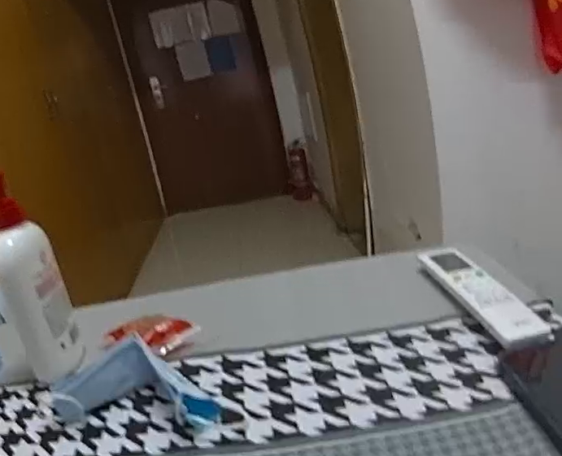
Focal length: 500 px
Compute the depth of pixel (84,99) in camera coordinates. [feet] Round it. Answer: About 8 ft.
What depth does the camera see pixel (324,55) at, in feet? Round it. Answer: About 9 ft.
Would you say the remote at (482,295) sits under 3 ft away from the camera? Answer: Yes.
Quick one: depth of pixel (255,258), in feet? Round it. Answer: About 9 ft.
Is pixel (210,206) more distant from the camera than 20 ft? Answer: No.
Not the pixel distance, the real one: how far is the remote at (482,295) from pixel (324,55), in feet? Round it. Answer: About 8 ft.
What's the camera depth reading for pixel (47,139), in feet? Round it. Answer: About 6 ft.
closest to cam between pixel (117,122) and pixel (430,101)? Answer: Pixel (430,101).
